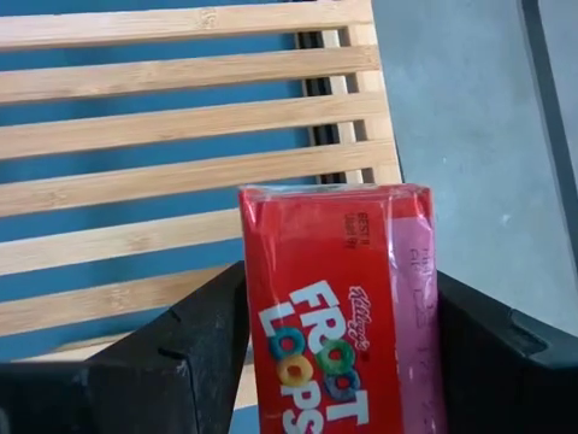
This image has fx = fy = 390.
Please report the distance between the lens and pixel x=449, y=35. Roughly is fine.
1.4 metres.
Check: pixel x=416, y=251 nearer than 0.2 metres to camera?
Yes.
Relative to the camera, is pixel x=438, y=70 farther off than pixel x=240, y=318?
Yes.
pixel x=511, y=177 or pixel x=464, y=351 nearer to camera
Pixel x=464, y=351.
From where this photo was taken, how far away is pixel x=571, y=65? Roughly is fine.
1.5 metres.
